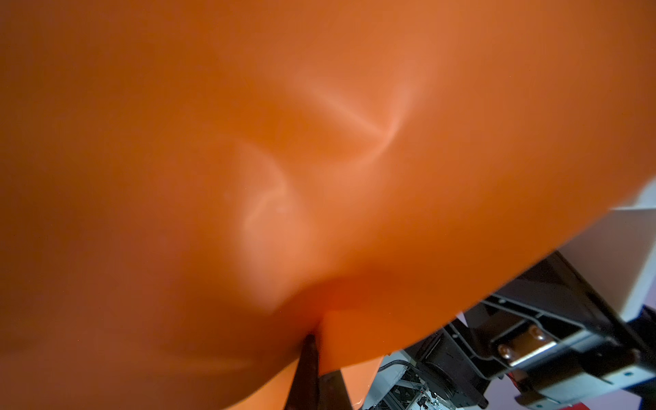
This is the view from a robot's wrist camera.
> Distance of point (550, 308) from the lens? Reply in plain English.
The depth of point (550, 308) is 11.1 cm.
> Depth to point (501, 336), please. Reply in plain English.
The distance from the camera to point (501, 336) is 13.1 cm.
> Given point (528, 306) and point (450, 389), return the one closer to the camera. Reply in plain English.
Comparing point (528, 306) and point (450, 389), the smaller distance from the camera belongs to point (528, 306).
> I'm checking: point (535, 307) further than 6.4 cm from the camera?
yes
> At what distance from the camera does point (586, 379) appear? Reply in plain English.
Point (586, 379) is at a depth of 11.5 cm.
